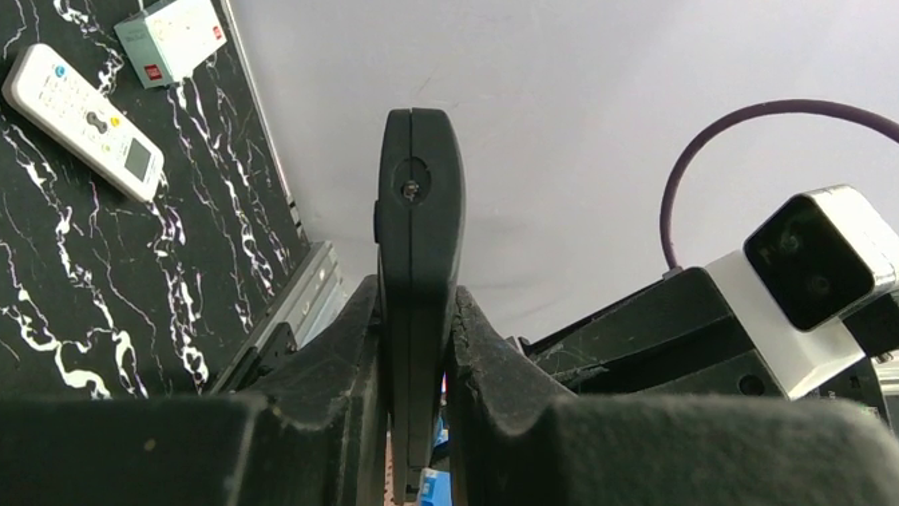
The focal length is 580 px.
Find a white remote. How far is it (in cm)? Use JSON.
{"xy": [48, 93], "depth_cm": 36.8}
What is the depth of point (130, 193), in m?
0.439
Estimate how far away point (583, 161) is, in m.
0.732
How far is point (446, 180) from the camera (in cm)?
9.1
